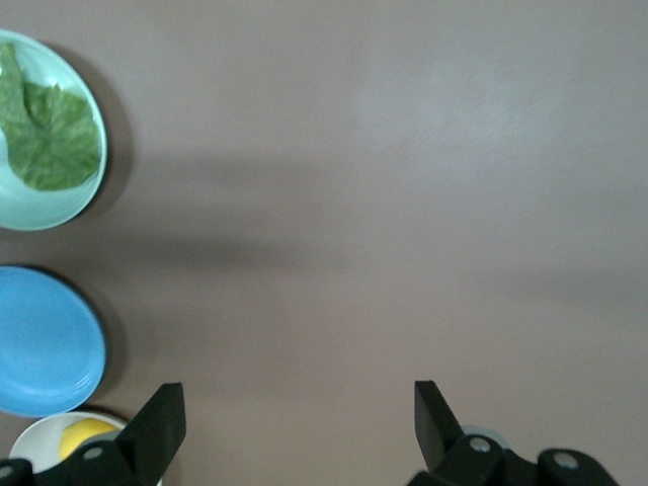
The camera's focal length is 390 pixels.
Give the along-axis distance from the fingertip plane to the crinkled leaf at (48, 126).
269 mm.
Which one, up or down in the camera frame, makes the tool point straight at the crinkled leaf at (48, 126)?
Up.
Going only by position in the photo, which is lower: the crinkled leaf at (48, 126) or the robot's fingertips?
The robot's fingertips.
